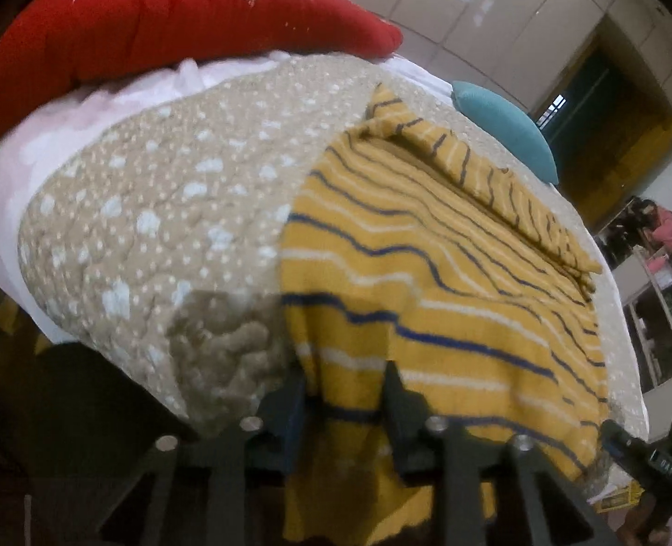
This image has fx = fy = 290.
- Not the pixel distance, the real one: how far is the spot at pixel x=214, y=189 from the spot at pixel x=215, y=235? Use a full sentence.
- The distance of the spot at pixel x=214, y=189 from the spot at pixel x=215, y=235 is about 3.4 centimetres.
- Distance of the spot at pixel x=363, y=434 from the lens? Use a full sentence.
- The spot at pixel x=363, y=434 is at a depth of 9.7 centimetres.
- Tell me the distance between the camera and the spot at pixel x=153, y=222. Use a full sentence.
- From the lens, the spot at pixel x=153, y=222 is about 11.6 centimetres away.
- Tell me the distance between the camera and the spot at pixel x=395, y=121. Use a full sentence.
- The image puts the spot at pixel x=395, y=121 at a depth of 28.3 centimetres.
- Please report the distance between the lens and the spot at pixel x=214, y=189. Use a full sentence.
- The image puts the spot at pixel x=214, y=189 at a depth of 14.2 centimetres.
